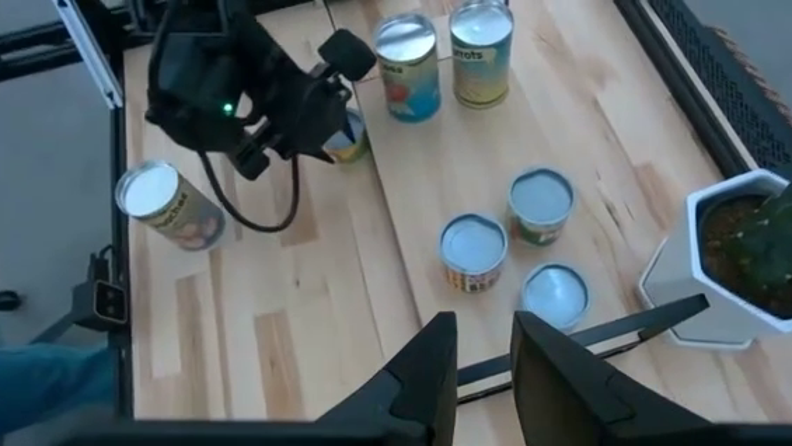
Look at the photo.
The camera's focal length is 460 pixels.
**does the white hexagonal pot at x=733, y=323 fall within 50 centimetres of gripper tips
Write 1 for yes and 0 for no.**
1

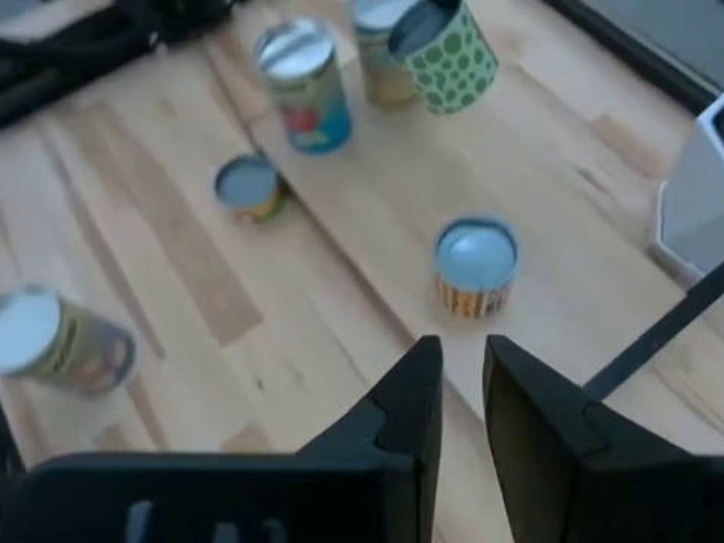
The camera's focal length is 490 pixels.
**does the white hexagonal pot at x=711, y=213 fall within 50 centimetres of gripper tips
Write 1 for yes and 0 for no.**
1

